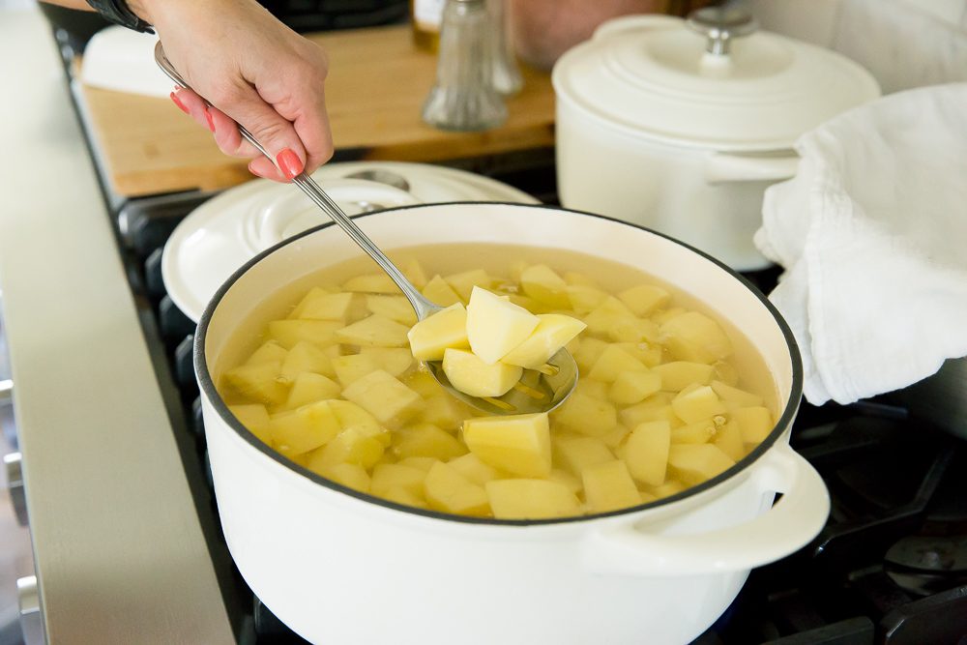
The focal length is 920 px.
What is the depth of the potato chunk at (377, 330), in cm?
56.4
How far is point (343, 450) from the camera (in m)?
0.465
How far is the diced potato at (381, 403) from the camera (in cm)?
50.4
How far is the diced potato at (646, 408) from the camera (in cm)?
51.0
